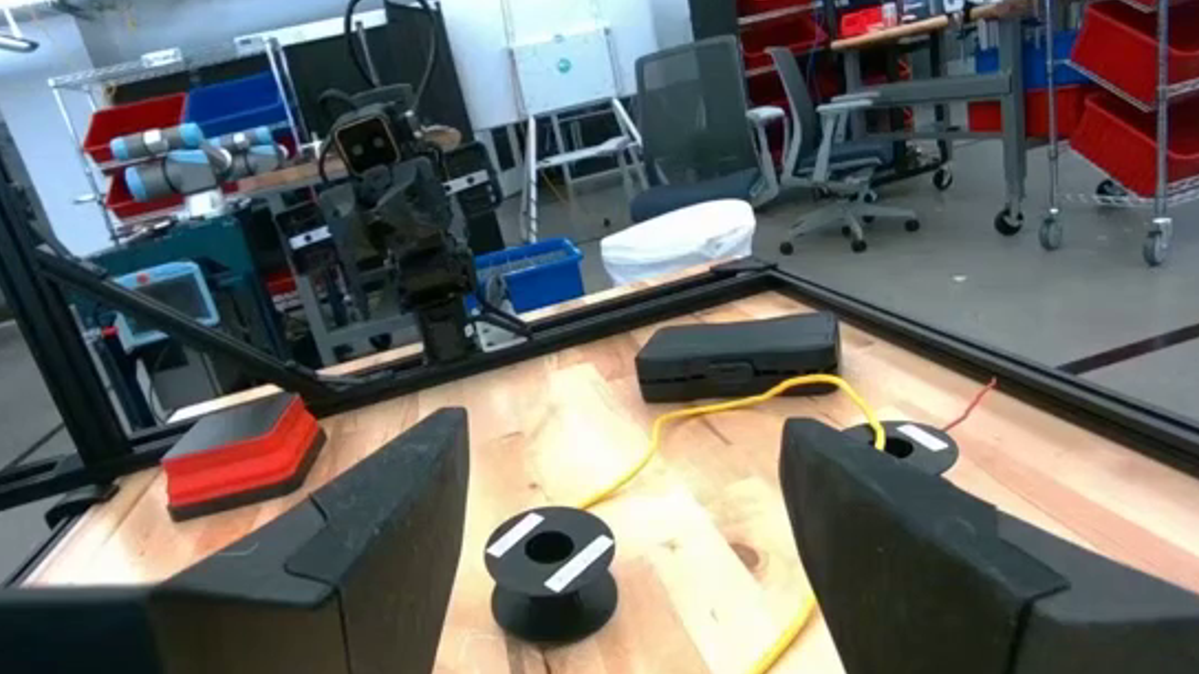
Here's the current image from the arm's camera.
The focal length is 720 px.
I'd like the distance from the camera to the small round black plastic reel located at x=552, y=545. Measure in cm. 37.9
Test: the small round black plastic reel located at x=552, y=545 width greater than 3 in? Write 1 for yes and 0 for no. 0
